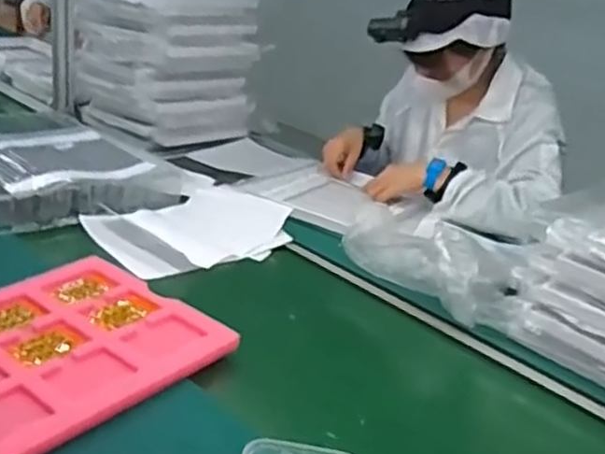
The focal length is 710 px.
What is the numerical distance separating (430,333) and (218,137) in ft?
2.725

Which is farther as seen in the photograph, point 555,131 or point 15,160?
point 555,131

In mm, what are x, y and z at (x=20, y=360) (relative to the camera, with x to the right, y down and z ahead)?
(-331, 155, 787)

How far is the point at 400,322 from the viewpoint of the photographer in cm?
111.9

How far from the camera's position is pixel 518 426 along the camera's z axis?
960 millimetres

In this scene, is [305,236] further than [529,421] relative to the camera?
Yes

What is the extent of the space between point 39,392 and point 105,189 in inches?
22.85

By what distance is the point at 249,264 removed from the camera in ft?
3.847

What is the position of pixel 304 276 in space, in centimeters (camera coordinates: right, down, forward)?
(-0.1, 8.4, 117.5)

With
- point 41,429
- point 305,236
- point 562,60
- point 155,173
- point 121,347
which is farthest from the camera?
point 562,60

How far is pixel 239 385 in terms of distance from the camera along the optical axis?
841 mm

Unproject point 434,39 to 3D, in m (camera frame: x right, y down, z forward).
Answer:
(0.224, -0.324, 1.363)

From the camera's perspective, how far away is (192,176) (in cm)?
140.9

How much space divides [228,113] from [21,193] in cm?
65.9

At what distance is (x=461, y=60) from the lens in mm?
1423

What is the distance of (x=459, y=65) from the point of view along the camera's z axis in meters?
1.430

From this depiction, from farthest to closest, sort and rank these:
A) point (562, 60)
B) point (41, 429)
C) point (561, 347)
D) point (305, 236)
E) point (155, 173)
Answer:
point (562, 60), point (155, 173), point (305, 236), point (561, 347), point (41, 429)

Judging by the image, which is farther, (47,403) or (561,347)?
(561,347)

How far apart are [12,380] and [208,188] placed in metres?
0.701

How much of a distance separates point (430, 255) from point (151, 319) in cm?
40.2

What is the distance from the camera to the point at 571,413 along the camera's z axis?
3.304 ft

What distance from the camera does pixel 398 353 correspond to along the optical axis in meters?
1.028

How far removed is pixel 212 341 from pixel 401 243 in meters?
0.374
